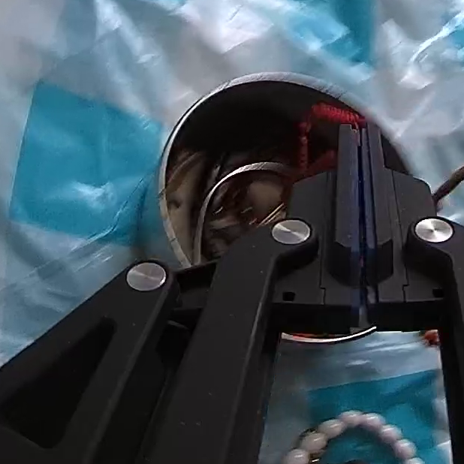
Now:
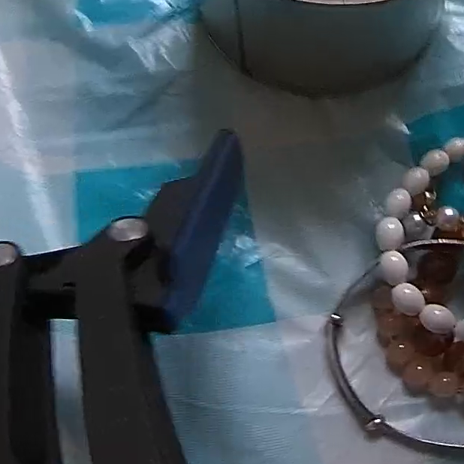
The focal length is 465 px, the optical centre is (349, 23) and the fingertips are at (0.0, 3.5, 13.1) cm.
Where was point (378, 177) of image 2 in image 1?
[281, 428]
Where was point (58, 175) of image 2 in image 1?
out of view
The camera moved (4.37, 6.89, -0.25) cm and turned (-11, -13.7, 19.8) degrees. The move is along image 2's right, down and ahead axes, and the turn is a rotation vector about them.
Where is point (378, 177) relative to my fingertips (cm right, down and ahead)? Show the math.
Match in image 1: (281, 428)
Lens distortion: too large to triangulate
Estimated depth: about 14.4 cm
Right of the camera: about 0.9 cm
Down from the camera: about 5.0 cm
From the fingertips = (right, down, depth) - fingertips = (0.9, 5.0, 14.4) - (0.0, 3.5, 13.1) = (0.9, 1.5, 1.3) cm
Between the fingers? maybe
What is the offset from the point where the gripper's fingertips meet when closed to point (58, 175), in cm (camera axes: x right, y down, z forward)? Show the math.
Match in image 1: out of view, so can't triangulate
Estimated depth: about 12.4 cm
Right of the camera: about -9.5 cm
Down from the camera: about 5.0 cm
From the fingertips = (right, down, depth) - fingertips = (-9.5, 5.0, 12.4) - (0.0, 3.5, 13.1) = (-9.5, 1.5, -0.7) cm
Between the fingers? no
